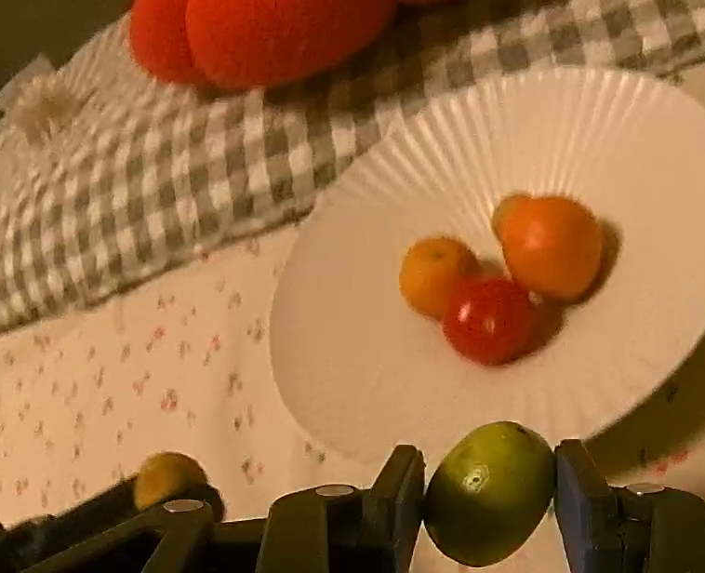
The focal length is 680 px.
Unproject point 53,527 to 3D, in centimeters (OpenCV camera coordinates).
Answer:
(-10.3, 7.8, 20.8)

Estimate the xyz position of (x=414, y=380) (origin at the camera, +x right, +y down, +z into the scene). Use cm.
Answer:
(2.5, 3.9, 28.5)

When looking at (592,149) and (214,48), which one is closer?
(592,149)

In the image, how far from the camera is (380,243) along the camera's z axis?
0.339 metres

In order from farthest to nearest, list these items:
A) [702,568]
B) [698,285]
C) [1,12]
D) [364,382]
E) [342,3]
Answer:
[1,12] → [342,3] → [364,382] → [698,285] → [702,568]

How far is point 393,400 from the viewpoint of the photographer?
10.86 inches

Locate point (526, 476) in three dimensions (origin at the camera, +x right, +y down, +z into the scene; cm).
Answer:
(3.1, 3.5, 12.2)

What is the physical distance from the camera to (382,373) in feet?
0.958

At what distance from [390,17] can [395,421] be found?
23.2cm

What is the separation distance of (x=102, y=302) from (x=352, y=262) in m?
0.263

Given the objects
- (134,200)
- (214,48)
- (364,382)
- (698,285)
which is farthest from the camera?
(134,200)

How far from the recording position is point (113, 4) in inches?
36.29

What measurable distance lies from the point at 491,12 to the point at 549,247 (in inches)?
7.23

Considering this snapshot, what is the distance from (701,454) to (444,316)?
11.3cm

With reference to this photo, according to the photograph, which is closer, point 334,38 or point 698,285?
point 698,285

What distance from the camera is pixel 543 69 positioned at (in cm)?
32.2

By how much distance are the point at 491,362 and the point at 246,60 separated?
229mm

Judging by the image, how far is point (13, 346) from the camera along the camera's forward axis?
54.9 centimetres

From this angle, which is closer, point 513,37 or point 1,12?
point 513,37

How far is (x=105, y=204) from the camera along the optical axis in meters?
0.496

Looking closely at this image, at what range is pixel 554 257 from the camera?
0.259m

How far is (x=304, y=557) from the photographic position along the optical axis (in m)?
0.080

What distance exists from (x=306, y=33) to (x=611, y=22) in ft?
0.540
